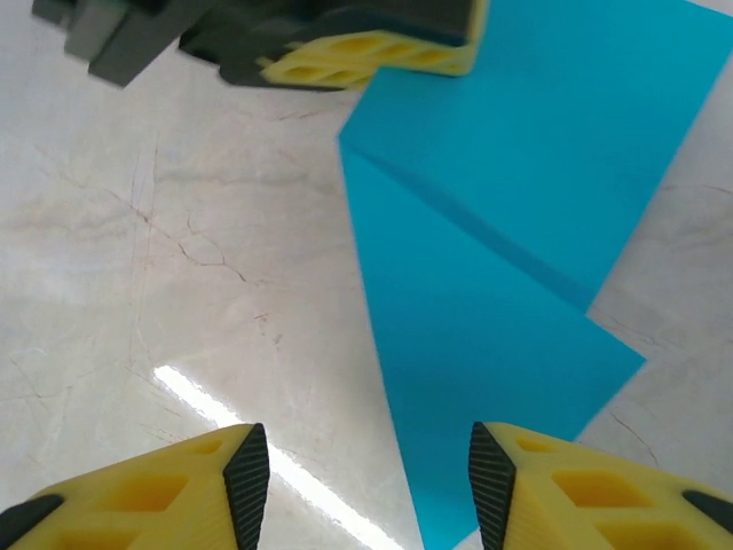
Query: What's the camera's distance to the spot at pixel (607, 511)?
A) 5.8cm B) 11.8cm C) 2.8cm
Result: A
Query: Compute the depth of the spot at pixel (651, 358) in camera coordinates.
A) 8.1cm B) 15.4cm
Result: B
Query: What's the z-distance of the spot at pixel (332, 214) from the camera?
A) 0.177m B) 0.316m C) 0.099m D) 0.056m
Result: A
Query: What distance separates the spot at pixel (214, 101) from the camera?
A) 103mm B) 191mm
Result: B
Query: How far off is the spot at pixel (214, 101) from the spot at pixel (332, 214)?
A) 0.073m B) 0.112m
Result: A
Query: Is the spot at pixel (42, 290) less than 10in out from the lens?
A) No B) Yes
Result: B
